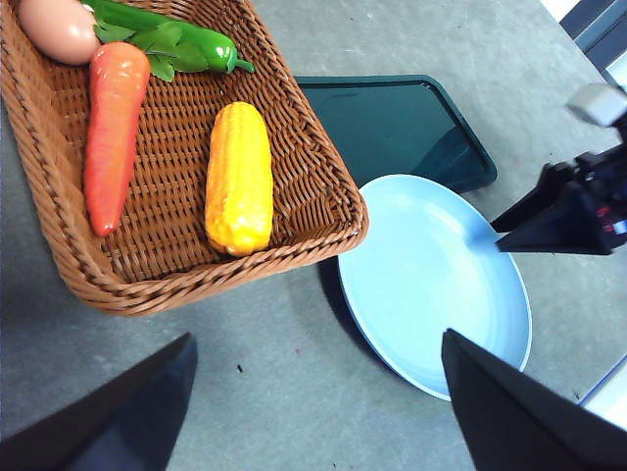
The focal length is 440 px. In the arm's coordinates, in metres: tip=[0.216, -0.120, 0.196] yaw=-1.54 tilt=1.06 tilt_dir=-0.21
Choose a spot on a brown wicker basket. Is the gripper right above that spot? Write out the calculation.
Brown wicker basket: pixel (158, 264)
Going straight down, the gripper lands at: (202, 464)
Gap right in the picture: about -0.049 m
Gap up in the picture: about 0.109 m
Picture right, in the arm's axes = (cos(yaw), sin(yaw)) = (cos(-1.54), sin(-1.54)) = (0.031, -1.000)
Picture up, in the arm's axes = (-sin(yaw), cos(yaw)) = (1.000, 0.031)
Move = gap right * picture right + gap up * picture up = -0.049 * (0.031, -1.000) + 0.109 * (1.000, 0.031) = (0.107, 0.052) m
New position = tip + move = (0.216, -0.120) + (0.107, 0.052) = (0.323, -0.068) m
Length of the move = sqrt(0.107^2 + 0.052^2) = 0.119 m
Lined up (within 0.02 m)? 0.119 >= 0.02, so no
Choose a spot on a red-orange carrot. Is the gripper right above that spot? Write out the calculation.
Red-orange carrot: pixel (120, 68)
Going straight down, the gripper lands at: (202, 464)
Gap right in the picture: about -0.101 m
Gap up in the picture: about 0.219 m
Picture right, in the arm's axes = (cos(yaw), sin(yaw)) = (cos(-1.54), sin(-1.54)) = (0.031, -1.000)
Picture up, in the arm's axes = (-sin(yaw), cos(yaw)) = (1.000, 0.031)
Move = gap right * picture right + gap up * picture up = -0.101 * (0.031, -1.000) + 0.219 * (1.000, 0.031) = (0.216, 0.108) m
New position = tip + move = (0.216, -0.120) + (0.216, 0.108) = (0.432, -0.012) m
Length of the move = sqrt(0.216^2 + 0.108^2) = 0.241 m
Lined up (within 0.02 m)? 0.241 >= 0.02, so no
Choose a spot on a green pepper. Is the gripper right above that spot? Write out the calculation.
Green pepper: pixel (174, 44)
Going straight down, the gripper lands at: (202, 464)
Gap right in the picture: about -0.076 m
Gap up in the picture: about 0.273 m
Picture right, in the arm's axes = (cos(yaw), sin(yaw)) = (cos(-1.54), sin(-1.54)) = (0.031, -1.000)
Picture up, in the arm's axes = (-sin(yaw), cos(yaw)) = (1.000, 0.031)
Move = gap right * picture right + gap up * picture up = -0.076 * (0.031, -1.000) + 0.273 * (1.000, 0.031) = (0.271, 0.084) m
New position = tip + move = (0.216, -0.120) + (0.271, 0.084) = (0.487, -0.036) m
Length of the move = sqrt(0.271^2 + 0.084^2) = 0.284 m
Lined up (within 0.02 m)? 0.284 >= 0.02, so no
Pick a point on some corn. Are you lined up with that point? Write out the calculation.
Corn: pixel (238, 205)
Going straight down, the gripper lands at: (202, 464)
Gap right in the picture: about -0.011 m (measured in the arm's xy plane; from this camera angle, the point appears right of the landing spot)
Gap up in the picture: about 0.134 m
Picture right, in the arm's axes = (cos(yaw), sin(yaw)) = (cos(-1.54), sin(-1.54)) = (0.031, -1.000)
Picture up, in the arm's axes = (-sin(yaw), cos(yaw)) = (1.000, 0.031)
Move = gap right * picture right + gap up * picture up = -0.011 * (0.031, -1.000) + 0.134 * (1.000, 0.031) = (0.134, 0.015) m
New position = tip + move = (0.216, -0.120) + (0.134, 0.015) = (0.350, -0.105) m
Length of the move = sqrt(0.134^2 + 0.015^2) = 0.135 m
Lined up (within 0.02 m)? 0.135 >= 0.02, so no
